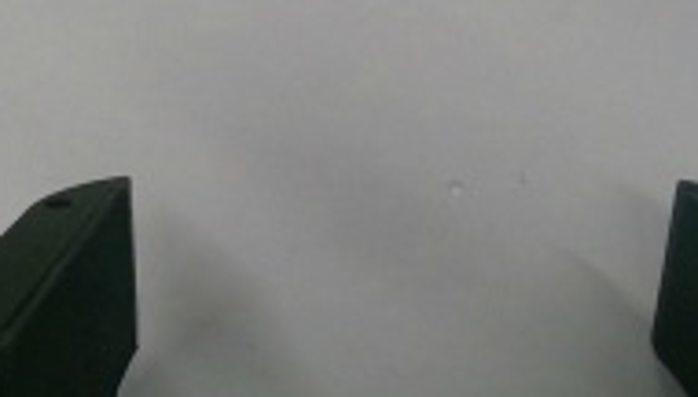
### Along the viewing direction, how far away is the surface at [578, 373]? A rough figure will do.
Looks like 4 inches.

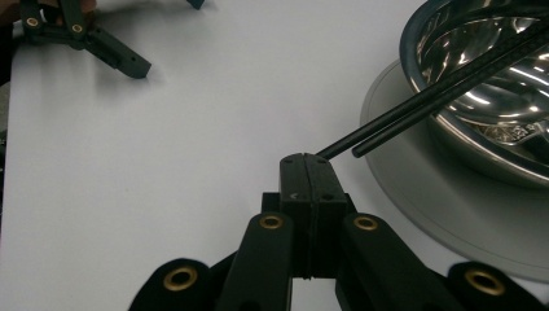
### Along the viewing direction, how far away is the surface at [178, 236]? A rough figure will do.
Looks like 6 inches.

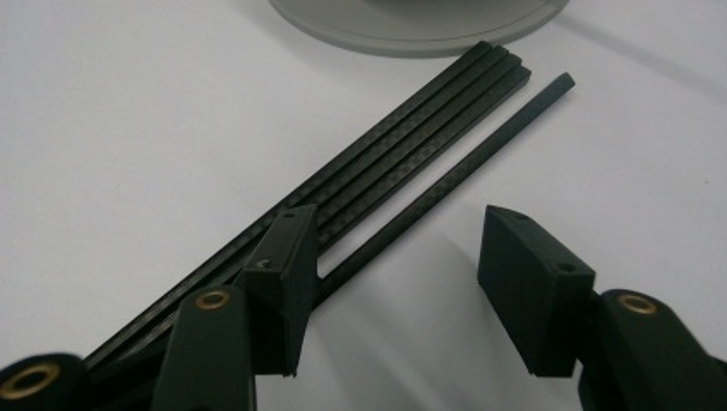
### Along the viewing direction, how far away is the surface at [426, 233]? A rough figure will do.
Looks like 5 inches.

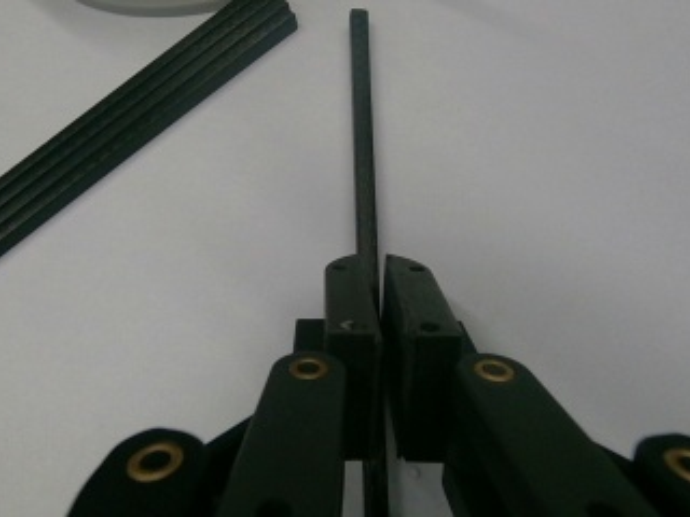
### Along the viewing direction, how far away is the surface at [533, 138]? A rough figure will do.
Looks like 5 inches.

